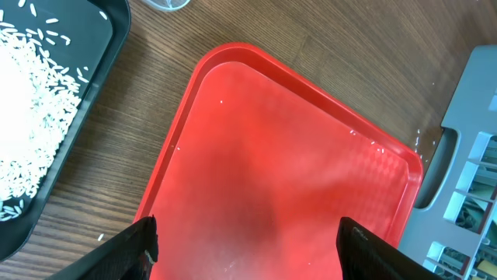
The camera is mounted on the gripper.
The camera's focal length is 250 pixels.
**Would the black tray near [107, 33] remain out ahead of the end effector after it moves 200 millimetres forward?**
No.

**what's the in-plane offset to the black tray from the tool tip's line
Measure in millimeters. Number only. Count right and up as positive.**
[-102, 62]

